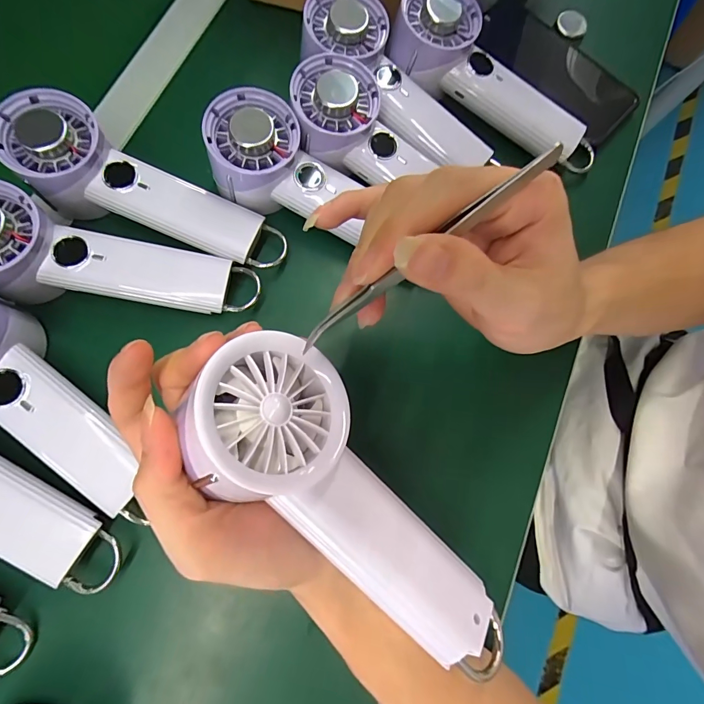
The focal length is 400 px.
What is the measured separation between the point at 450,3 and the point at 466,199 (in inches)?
10.84

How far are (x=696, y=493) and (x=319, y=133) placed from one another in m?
0.361

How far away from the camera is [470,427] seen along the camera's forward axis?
0.308 metres

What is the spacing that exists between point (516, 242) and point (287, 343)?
0.101 meters

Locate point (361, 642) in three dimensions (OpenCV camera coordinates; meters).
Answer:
(0.004, 0.138, 0.198)

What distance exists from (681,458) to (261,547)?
31.7 centimetres

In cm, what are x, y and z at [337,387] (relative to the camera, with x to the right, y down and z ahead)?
(-0.6, 1.5, 17.1)

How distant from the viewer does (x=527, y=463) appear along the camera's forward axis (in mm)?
292

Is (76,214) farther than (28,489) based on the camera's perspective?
Yes

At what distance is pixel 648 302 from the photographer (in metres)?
0.247

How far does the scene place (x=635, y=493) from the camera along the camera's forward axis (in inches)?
12.15

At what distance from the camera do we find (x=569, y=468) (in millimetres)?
366

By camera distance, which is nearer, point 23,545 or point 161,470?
point 161,470

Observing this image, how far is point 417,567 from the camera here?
18.0cm

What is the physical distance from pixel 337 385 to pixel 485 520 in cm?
19.0

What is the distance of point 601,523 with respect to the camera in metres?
0.344

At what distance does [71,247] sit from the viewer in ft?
0.827

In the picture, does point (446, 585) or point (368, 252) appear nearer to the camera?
point (368, 252)

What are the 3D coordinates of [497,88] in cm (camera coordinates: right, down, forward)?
(11.5, -21.1, 31.0)

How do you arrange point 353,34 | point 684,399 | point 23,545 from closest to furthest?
point 23,545 → point 353,34 → point 684,399

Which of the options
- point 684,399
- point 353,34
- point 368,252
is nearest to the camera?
point 368,252

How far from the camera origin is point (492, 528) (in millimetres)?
290
